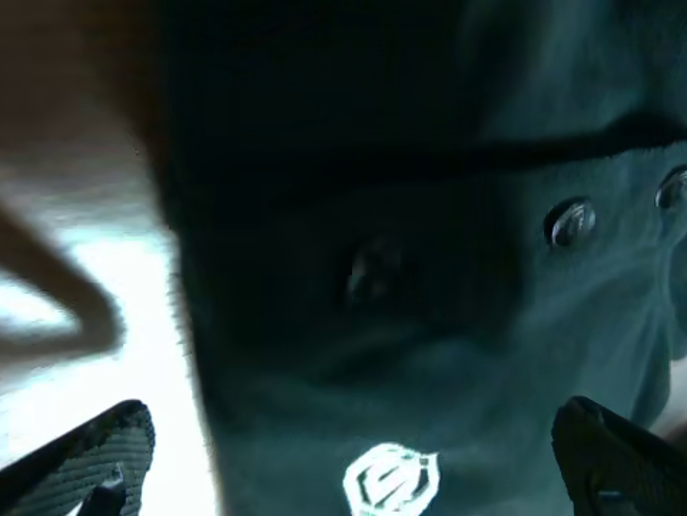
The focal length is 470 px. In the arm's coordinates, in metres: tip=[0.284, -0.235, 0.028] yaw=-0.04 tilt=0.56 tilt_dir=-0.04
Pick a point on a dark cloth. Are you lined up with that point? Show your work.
Dark cloth: at (401, 129)
Where the gripper would land: (285, 342)
Error right in the image ≈ 0.034 m
Error up in the image ≈ 0.050 m
Image right, in the arm's axes = (cos(yaw), sin(yaw)) = (cos(-0.04), sin(-0.04)) = (0.999, -0.040)
Image up, in the arm's axes = (-sin(yaw), cos(yaw)) = (0.040, 0.999)
Move = error right × image right + error up × image up = 0.034 × (0.999, -0.040) + 0.050 × (0.040, 0.999) = (0.036, 0.049) m
Target = tip + move = (0.284, -0.235) + (0.036, 0.049) = (0.320, -0.186) m
Length of the move = √(0.036² + 0.049²) = 0.061 m
Lined up (within 0.02 m)? 0.061 ≥ 0.02, so no
